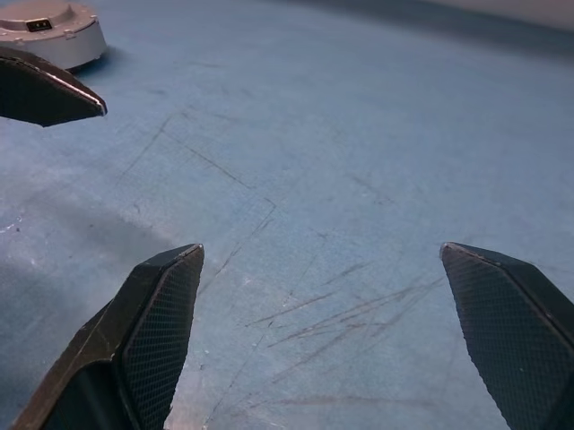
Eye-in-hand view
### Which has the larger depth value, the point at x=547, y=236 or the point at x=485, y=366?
the point at x=547, y=236

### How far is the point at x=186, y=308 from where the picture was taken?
0.089 m

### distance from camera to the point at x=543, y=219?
0.206 m

